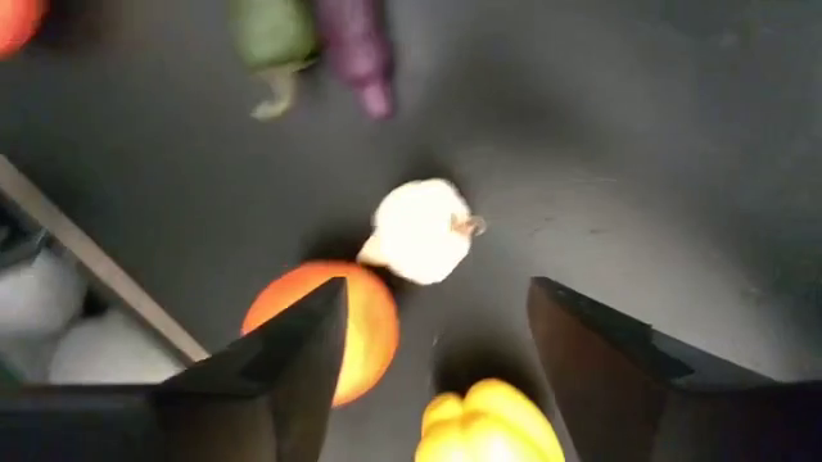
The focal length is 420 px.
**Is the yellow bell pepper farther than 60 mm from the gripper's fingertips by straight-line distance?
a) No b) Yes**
b) Yes

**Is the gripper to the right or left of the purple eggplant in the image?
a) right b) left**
a) right

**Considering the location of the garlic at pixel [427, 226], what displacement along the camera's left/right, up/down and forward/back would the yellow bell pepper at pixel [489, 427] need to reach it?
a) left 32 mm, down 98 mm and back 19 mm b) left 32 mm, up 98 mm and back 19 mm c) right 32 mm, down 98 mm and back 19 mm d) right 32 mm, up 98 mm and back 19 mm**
b) left 32 mm, up 98 mm and back 19 mm

